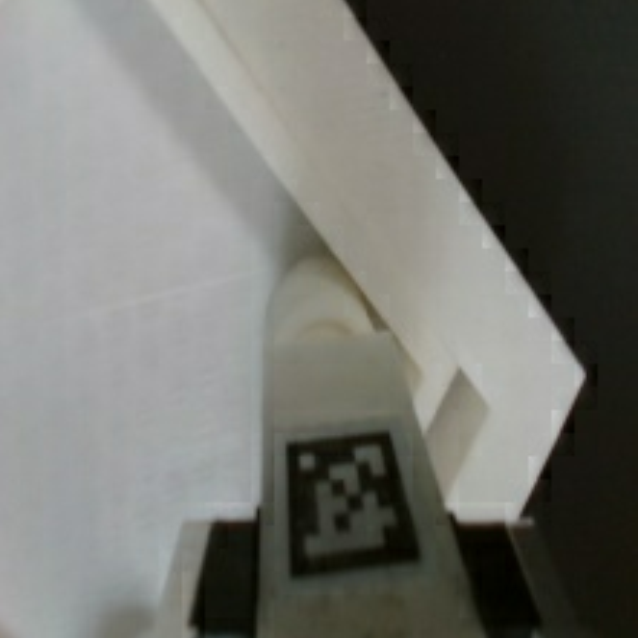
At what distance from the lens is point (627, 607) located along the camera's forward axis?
0.173 m

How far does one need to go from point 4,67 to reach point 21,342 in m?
0.044

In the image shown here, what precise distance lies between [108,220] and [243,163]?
4.0cm

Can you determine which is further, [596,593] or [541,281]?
[596,593]

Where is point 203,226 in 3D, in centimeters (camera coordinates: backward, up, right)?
(-13.6, 1.5, -3.4)

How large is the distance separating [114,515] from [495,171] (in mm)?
136

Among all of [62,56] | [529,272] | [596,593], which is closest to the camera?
[62,56]

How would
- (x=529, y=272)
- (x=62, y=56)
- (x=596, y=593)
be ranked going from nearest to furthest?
(x=62, y=56) < (x=529, y=272) < (x=596, y=593)

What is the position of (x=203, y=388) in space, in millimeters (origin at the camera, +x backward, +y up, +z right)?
(-144, -12, -36)

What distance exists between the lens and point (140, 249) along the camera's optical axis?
0.445 ft

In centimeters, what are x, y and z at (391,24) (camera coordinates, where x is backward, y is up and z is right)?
(-13.1, 4.8, 2.1)

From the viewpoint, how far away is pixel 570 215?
0.477ft

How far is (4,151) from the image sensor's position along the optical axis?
0.128 metres

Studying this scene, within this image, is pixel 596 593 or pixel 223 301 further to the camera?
pixel 596 593

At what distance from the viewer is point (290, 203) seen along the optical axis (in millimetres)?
137

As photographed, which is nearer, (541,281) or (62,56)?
(62,56)

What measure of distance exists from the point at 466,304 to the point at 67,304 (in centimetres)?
11.4

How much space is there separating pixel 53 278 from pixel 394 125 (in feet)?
0.332

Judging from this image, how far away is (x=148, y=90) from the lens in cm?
12.9

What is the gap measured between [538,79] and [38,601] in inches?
7.26

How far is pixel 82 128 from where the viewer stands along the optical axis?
5.07 inches

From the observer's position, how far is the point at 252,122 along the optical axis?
106 mm

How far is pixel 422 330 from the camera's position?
119 millimetres
